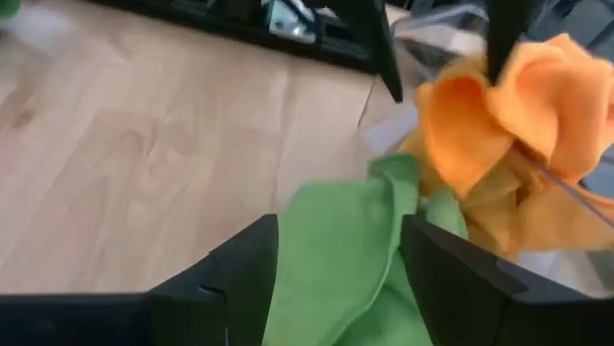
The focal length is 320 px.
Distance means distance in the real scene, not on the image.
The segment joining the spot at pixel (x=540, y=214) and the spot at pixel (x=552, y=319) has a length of 20.1 centimeters.
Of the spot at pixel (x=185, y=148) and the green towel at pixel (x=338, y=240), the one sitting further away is the spot at pixel (x=185, y=148).
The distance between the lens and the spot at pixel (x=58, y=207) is 19.4 centimeters.
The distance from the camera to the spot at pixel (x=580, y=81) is 17.3 centimeters.
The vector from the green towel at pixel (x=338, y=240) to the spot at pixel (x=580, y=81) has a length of 15.9 centimeters.
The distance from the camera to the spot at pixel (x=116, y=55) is 27.7 centimeters.
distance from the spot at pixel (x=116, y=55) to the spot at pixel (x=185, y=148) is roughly 11.6 centimeters
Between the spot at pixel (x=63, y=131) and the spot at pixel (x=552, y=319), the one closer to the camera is the spot at pixel (x=552, y=319).
